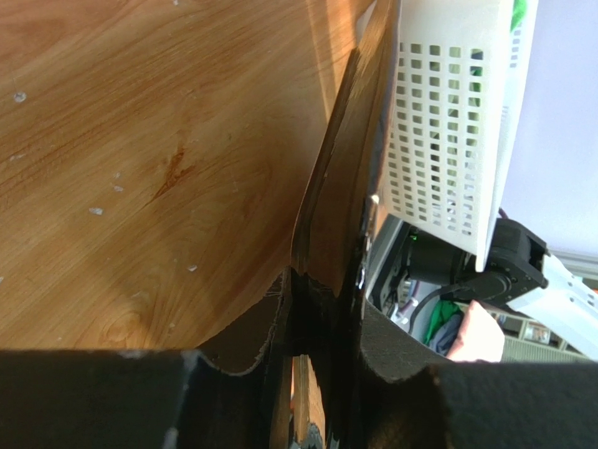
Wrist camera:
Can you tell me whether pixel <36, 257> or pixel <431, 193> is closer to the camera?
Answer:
Pixel <36, 257>.
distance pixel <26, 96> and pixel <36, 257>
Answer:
4.6 cm.
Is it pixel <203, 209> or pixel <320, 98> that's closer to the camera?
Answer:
Pixel <203, 209>.
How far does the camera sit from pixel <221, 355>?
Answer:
7.2 cm.
